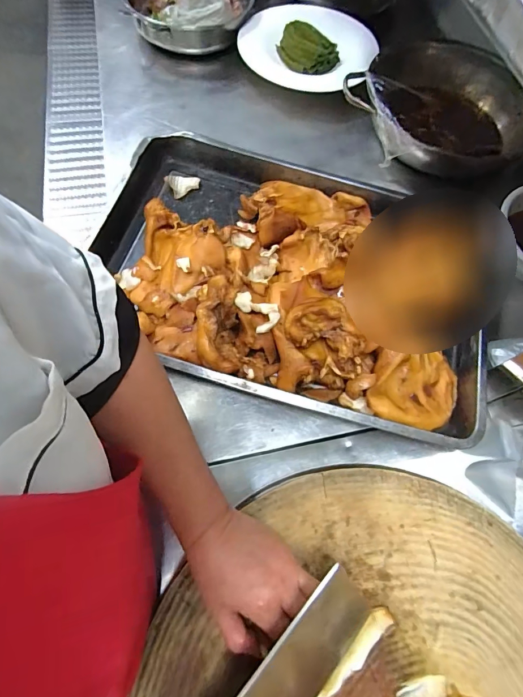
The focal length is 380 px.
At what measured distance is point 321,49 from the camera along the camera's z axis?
73.0cm

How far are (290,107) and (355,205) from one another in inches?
11.51

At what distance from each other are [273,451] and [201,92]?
2.366 feet

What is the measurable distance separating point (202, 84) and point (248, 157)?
0.899ft

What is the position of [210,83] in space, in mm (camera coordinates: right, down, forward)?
(-107, -556, 777)

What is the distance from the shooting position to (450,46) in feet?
2.261

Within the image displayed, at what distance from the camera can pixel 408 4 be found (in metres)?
0.891

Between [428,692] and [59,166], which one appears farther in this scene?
[59,166]

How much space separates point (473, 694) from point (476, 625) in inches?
2.14

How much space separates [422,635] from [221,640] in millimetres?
194

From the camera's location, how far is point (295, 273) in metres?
0.563

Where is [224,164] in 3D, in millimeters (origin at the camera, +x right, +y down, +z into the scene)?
(-64, -324, 655)

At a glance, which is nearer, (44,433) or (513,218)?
(44,433)

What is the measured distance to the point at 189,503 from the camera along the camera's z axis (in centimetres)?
34.4

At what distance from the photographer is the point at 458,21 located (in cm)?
93.7

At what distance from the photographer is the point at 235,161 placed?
0.652 meters

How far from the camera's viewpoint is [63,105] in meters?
2.060

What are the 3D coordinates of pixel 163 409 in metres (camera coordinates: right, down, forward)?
(-0.083, 0.052, 0.327)

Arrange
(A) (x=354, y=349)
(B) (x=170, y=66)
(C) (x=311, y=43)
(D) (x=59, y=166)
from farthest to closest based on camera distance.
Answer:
(D) (x=59, y=166)
(B) (x=170, y=66)
(C) (x=311, y=43)
(A) (x=354, y=349)

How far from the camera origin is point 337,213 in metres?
0.630

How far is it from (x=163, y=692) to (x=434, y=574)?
0.912 feet

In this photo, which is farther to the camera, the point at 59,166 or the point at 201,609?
the point at 59,166

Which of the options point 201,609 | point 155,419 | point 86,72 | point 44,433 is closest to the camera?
point 44,433
